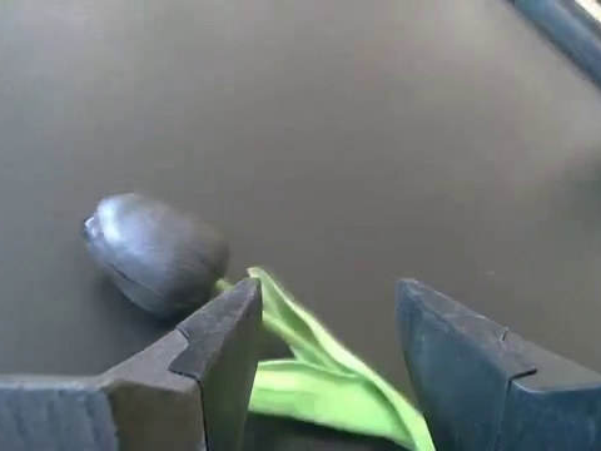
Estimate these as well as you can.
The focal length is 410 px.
**Question:** What planar move lines the claw up with the dark tulip at pixel (159, 251), no forward motion? Answer in metres. Round it.
**Answer:** 0.05 m to the left and 0.01 m up

**Question:** Please report the distance between the lens and the dark tulip at pixel (159, 251). Answer in metres. Round it.
**Answer:** 0.12 m

